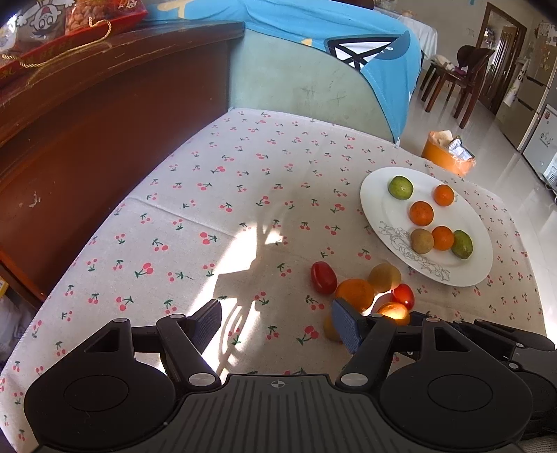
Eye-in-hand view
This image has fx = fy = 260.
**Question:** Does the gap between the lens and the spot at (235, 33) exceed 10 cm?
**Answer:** yes

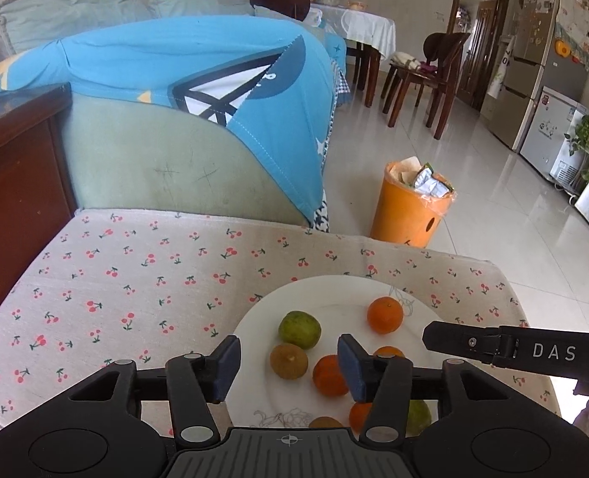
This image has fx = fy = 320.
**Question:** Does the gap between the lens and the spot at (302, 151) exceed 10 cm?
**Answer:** yes

